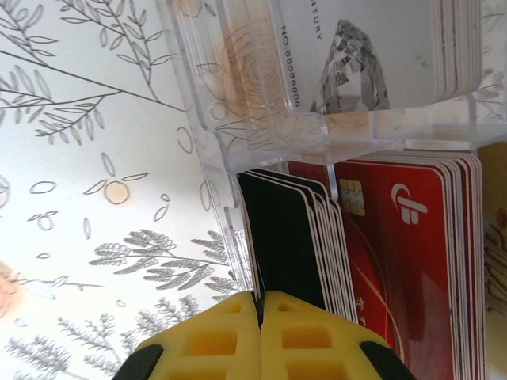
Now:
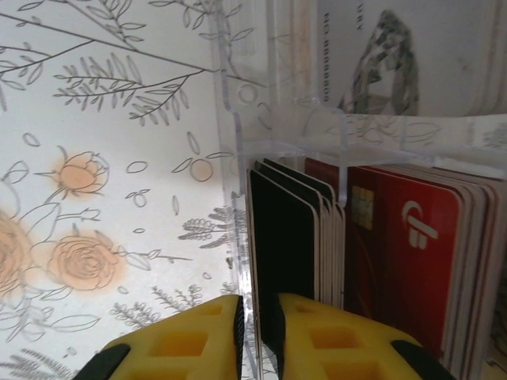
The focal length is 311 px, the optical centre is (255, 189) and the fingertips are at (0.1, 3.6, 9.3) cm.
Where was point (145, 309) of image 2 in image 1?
[47, 343]
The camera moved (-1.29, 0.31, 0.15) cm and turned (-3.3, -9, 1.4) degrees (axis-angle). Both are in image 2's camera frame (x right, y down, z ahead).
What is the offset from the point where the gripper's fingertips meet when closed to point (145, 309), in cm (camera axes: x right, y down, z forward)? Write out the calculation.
In image 1: (47, 343)
Lens distortion: small
Corrected for the turn = (47, 343) rotated by (3.3, 9, -1.4) degrees = (119, 314)
Disparity in x = 119 − 145 = -26 px
Pixels from centre = 119 − 255 = -136 px
Depth = (focal length × move right − pixels from centre × move ahead) / disparity = (311 × (-1.29) − (-136) × 0.15) / (-26) = (-401.19 − (-20.4)) / (-26) = -380.79 / (-26) = 14.6 cm
Right of the camera = (x − centre x) × depth / focal length = (145 − 255) × 14.6 / 311 = -5.2 cm
Down from the camera = (y − centre y) × depth / focal length = (309 − 189) × 14.6 / 311 = 5.6 cm
From the fingertips = (right, down, depth) − fingertips = (-5.2, 5.6, 14.6) − (0.1, 3.6, 9.3) = (-5.3, 2.0, 5.3) cm
Between the fingers? no
